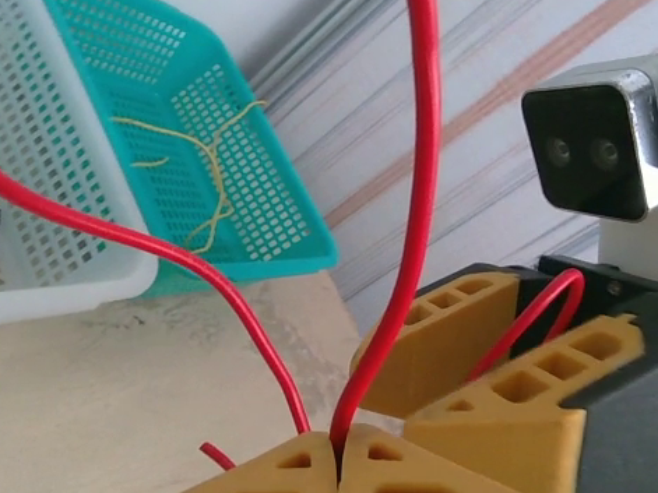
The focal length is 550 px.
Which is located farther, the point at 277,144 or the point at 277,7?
the point at 277,7

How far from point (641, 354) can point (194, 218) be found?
545 millimetres

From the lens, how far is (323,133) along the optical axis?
0.877 meters

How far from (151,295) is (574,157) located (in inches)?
15.53

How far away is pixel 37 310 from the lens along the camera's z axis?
0.938ft

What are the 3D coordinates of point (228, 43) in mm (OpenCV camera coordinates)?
(-163, -327, 884)

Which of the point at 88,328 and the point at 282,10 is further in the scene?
the point at 282,10

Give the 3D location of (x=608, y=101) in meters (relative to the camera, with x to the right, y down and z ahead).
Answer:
(0.077, -0.040, 0.150)

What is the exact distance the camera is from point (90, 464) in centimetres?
37.2

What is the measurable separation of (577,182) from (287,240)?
471 millimetres

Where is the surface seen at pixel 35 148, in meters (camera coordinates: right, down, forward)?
(-0.223, -0.074, 0.414)

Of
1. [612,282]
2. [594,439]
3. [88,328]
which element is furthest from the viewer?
[88,328]

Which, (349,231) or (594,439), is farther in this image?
(349,231)

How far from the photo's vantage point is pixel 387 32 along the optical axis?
82.2 centimetres

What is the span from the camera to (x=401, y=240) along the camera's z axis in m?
0.821

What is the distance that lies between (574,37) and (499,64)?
98 millimetres

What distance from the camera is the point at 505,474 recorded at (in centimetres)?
11.5

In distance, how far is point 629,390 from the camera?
11.4cm

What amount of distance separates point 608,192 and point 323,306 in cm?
59.0

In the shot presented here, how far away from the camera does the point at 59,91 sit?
16.27 inches

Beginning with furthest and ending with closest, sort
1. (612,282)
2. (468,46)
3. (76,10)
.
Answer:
(468,46)
(76,10)
(612,282)

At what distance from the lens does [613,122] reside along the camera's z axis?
0.151 meters

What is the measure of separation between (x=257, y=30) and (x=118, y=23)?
1.106 feet
